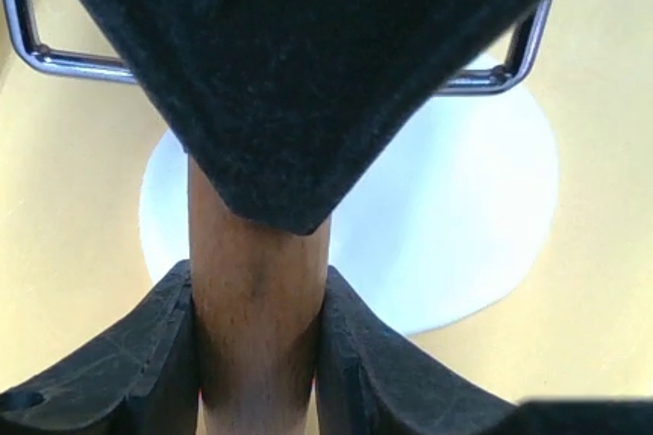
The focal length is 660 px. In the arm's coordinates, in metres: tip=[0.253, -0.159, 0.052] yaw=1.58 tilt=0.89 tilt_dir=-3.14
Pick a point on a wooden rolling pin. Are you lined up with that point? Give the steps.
Wooden rolling pin: pixel (259, 267)
Spot straight below the gripper: (258, 275)
Gap right in the image ~ 0.000 m
Gap up in the image ~ 0.006 m
Image right, in the arm's axes = (cos(yaw), sin(yaw)) = (cos(1.58), sin(1.58)) = (-0.009, 1.000)
Image up, in the arm's axes = (-sin(yaw), cos(yaw)) = (-1.000, -0.009)
Move = gap right * image right + gap up * image up = 0.000 * (-0.009, 1.000) + 0.006 * (-1.000, -0.009) = (-0.006, 0.000) m
Target = tip + move = (0.253, -0.159) + (-0.006, 0.000) = (0.247, -0.159) m
Distance to move = sqrt((-0.006)**2 + 0.000**2) = 0.006 m
Lined up (within 0.02 m)? 0.006 < 0.02, so yes
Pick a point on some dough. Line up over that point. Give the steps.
Dough: pixel (443, 217)
Spot straight below the gripper: (258, 275)
Gap right in the image ~ 0.050 m
Gap up in the image ~ 0.014 m
Image right, in the arm's axes = (cos(yaw), sin(yaw)) = (cos(1.58), sin(1.58)) = (-0.009, 1.000)
Image up, in the arm's axes = (-sin(yaw), cos(yaw)) = (-1.000, -0.009)
Move = gap right * image right + gap up * image up = 0.050 * (-0.009, 1.000) + 0.014 * (-1.000, -0.009) = (-0.014, 0.050) m
Target = tip + move = (0.253, -0.159) + (-0.014, 0.050) = (0.239, -0.109) m
Distance to move = sqrt((-0.014)**2 + 0.050**2) = 0.052 m
Already lined up (within 0.02 m)? 0.052 >= 0.02, so no
